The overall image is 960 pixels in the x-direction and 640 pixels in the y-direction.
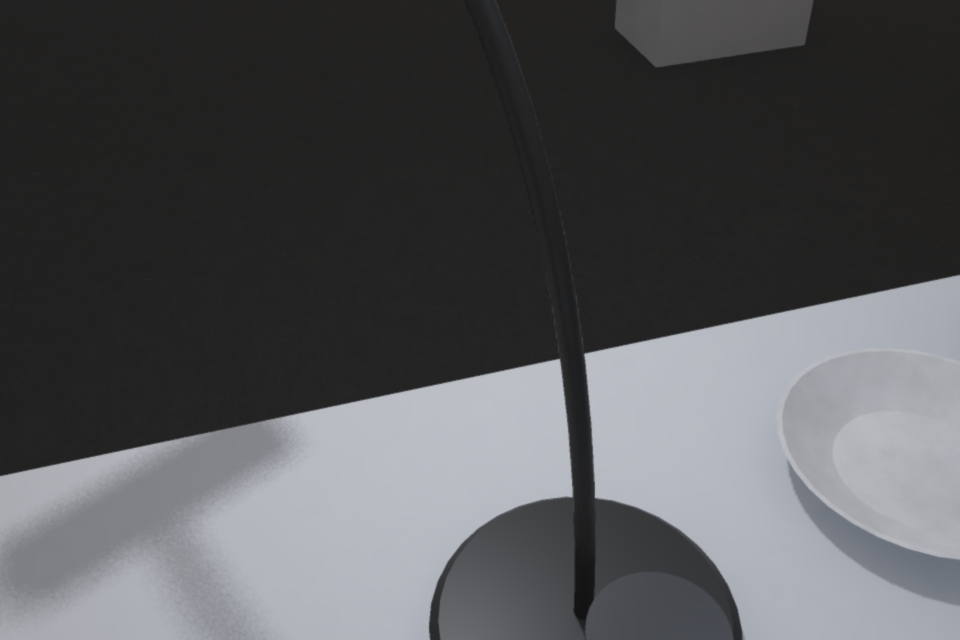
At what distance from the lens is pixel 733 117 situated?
2.28m

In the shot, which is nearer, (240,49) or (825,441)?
(825,441)

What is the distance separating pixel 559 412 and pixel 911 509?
20.3 cm

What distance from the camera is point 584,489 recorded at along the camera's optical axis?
14.60 inches

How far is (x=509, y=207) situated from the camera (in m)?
1.99

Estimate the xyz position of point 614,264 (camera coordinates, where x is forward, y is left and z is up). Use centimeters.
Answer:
(180.5, -27.1, 11.2)

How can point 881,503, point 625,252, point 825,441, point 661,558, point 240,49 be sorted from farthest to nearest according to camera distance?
1. point 240,49
2. point 625,252
3. point 825,441
4. point 881,503
5. point 661,558

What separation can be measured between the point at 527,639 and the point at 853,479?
8.43 inches

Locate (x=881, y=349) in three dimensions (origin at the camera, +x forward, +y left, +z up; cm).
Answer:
(55.6, -24.9, -1.8)

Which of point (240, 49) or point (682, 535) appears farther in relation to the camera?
point (240, 49)

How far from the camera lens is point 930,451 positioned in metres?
0.52

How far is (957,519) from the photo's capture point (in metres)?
0.48

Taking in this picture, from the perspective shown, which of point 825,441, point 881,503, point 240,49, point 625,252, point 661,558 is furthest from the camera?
point 240,49

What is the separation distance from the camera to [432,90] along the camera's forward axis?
2.47m

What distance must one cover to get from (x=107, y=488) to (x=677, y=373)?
35.6 cm

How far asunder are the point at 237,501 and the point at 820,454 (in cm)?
33.4

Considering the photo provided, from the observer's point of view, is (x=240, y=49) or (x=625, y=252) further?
(x=240, y=49)

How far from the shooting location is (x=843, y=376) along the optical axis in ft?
1.80

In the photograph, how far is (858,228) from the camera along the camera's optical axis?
6.145ft

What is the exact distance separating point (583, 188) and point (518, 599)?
1674mm

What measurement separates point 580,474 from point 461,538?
5.59 inches

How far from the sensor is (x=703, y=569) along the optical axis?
44.5 cm

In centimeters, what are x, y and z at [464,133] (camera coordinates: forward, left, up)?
(226.6, 3.9, 47.1)
